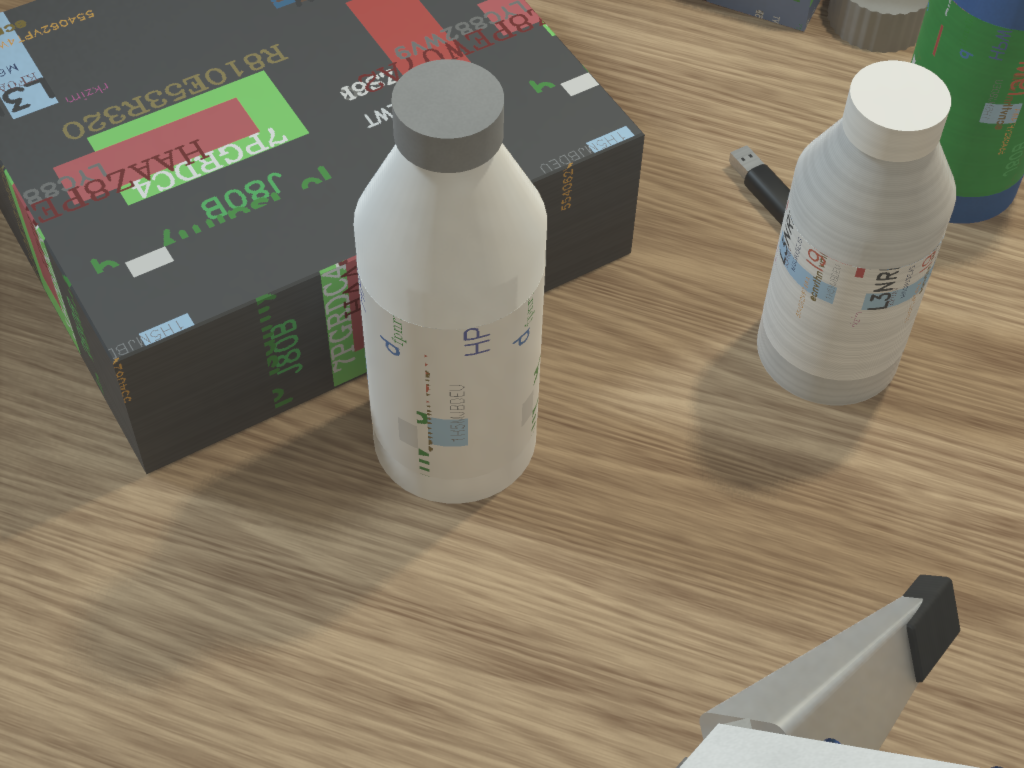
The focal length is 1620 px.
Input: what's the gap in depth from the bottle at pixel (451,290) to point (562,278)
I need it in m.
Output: 0.14 m
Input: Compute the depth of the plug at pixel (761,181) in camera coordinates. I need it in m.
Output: 0.62 m
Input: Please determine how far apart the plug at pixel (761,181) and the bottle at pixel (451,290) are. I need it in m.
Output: 0.21 m
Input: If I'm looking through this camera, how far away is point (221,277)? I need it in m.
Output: 0.52 m
